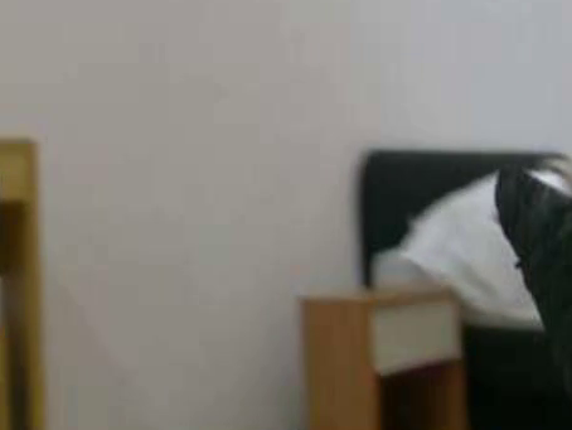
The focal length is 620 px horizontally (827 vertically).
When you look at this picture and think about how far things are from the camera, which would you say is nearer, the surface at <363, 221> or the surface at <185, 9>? the surface at <185, 9>
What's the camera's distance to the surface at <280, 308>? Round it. around 218 centimetres
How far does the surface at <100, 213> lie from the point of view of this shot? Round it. around 181 centimetres
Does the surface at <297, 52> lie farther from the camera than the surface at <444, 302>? yes
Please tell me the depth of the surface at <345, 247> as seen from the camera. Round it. around 235 centimetres
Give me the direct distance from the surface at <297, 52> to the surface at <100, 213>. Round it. around 87 centimetres
